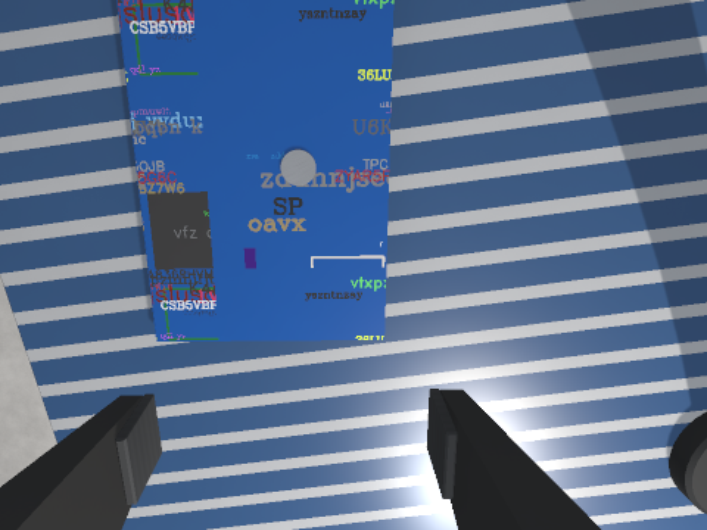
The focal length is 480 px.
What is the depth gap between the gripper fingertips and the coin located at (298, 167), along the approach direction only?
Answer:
Looking down the gripper's axis, the fingertips are behind the coin located at (298, 167) by 7.4 inches.
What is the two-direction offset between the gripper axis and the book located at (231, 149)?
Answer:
To aim the arm at the book located at (231, 149), jog it 1.9 inches left and 2.2 inches up.
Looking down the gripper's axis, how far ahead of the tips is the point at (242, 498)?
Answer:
Ignoring sideways offset, the point at (242, 498) is ahead of the fingertips along the approach axis by 7.9 inches.
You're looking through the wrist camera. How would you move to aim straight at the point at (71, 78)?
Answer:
To line the gripper up with the point at (71, 78), it should move 5.7 inches left and 3.8 inches up.
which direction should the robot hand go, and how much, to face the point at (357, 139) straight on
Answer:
To aim the arm at the point at (357, 139), jog it 1.1 inches right and 2.5 inches up.
